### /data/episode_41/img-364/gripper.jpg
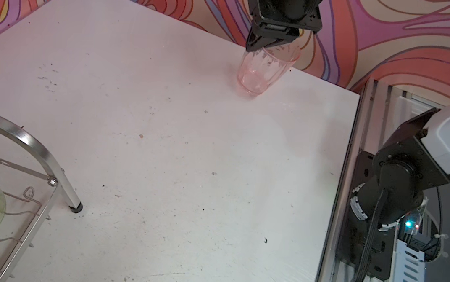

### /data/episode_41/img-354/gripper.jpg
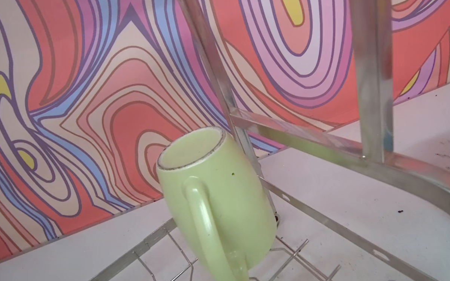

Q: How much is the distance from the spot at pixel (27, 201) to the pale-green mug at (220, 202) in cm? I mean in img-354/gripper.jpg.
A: 46.1
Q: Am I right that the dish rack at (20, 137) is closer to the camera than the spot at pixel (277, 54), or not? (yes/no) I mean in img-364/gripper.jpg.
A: yes
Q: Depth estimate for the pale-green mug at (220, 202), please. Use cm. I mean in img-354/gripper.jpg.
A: 18.5
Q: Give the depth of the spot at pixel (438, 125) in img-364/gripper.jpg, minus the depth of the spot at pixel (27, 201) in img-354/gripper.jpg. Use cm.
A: -18.2
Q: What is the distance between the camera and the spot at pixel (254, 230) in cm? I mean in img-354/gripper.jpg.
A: 20.3
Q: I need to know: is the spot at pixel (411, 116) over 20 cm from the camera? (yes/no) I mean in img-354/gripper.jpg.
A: yes
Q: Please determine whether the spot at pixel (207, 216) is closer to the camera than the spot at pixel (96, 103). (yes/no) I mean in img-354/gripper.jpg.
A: yes
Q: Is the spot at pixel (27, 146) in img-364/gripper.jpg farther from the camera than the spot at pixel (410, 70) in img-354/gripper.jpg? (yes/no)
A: no
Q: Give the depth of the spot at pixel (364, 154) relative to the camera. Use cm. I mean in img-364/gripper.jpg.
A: 52.1
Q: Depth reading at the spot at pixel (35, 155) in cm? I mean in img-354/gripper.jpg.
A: 47.5
